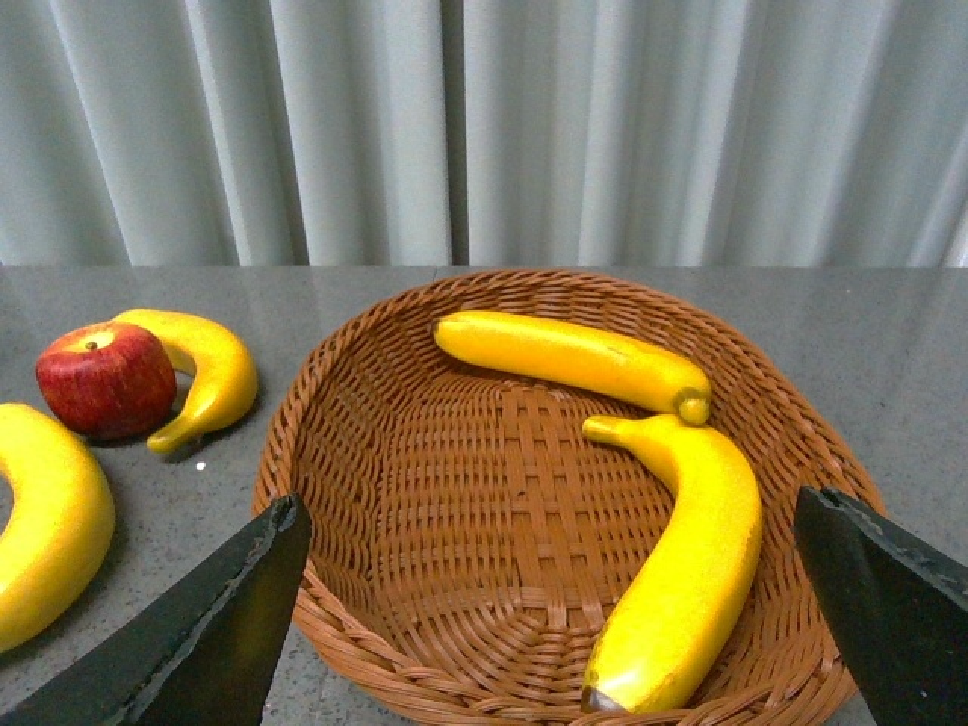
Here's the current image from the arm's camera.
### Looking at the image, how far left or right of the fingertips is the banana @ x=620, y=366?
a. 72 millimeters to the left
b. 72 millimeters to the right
b

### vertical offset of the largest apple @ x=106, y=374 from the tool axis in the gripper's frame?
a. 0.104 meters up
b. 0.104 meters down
b

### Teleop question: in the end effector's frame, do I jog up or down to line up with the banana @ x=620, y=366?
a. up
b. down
b

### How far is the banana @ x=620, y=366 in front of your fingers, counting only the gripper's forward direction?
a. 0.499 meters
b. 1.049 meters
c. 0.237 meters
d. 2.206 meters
c

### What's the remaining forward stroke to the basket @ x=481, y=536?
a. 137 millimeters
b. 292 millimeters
a

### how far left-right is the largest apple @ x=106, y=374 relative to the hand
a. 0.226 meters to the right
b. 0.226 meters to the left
b

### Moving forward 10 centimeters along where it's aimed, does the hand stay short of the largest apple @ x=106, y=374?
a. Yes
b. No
a

